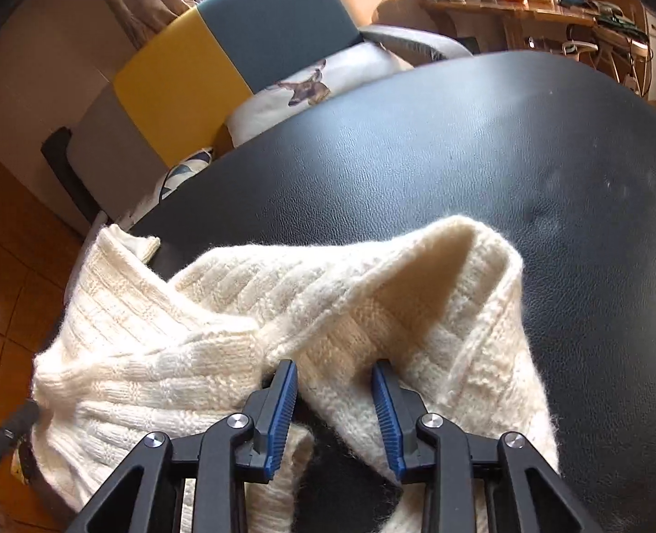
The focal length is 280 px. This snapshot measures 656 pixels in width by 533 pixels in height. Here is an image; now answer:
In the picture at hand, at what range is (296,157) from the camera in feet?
0.904

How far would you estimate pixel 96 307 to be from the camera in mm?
162

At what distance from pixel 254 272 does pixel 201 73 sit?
2.756 feet

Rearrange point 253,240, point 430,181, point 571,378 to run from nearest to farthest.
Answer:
point 571,378 → point 430,181 → point 253,240

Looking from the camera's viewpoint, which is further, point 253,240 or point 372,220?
point 253,240

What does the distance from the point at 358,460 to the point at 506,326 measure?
8.3 centimetres

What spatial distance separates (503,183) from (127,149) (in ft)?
3.481

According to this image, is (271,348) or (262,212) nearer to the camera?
(271,348)

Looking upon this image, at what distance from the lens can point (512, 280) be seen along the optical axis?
93 mm

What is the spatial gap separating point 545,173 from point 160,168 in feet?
3.373

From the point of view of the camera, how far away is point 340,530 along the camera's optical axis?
8.4 centimetres

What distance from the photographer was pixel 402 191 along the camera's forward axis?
0.189 m

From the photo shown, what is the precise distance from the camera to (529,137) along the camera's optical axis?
0.171m

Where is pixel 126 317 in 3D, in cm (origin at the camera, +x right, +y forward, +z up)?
(-14.5, 16.4, -3.3)

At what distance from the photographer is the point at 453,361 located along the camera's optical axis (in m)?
0.097

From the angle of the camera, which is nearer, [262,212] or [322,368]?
[322,368]

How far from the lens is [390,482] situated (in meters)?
0.091

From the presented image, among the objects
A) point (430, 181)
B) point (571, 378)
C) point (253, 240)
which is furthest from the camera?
point (253, 240)

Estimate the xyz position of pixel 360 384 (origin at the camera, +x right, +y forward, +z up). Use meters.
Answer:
(0.014, 0.112, -0.050)

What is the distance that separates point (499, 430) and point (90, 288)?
0.888 ft

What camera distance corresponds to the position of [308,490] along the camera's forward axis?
100 mm

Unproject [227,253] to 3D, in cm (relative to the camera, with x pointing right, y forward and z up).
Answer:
(-6.6, 17.8, 0.9)

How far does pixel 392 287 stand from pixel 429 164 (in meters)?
0.125
